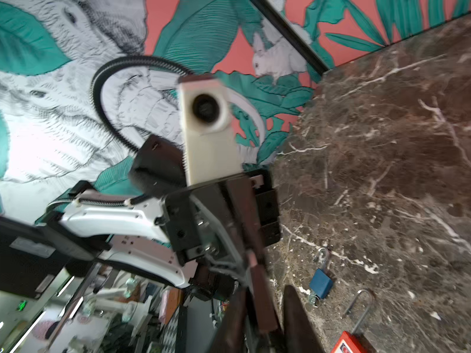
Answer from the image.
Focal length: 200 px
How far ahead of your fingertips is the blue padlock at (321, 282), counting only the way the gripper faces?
17.0 centimeters
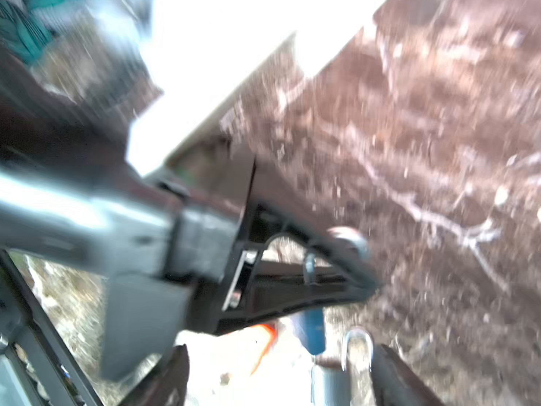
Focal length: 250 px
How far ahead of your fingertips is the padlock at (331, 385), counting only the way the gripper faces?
5.9 centimeters
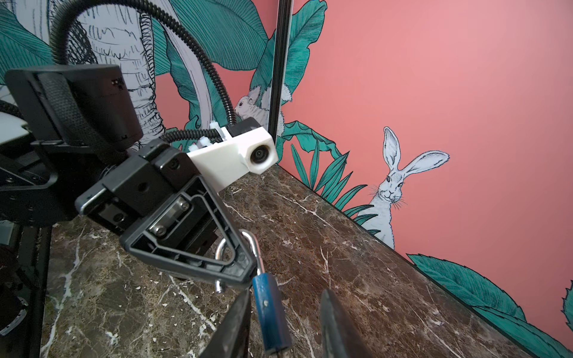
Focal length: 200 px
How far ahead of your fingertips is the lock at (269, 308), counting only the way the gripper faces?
0.7 centimeters
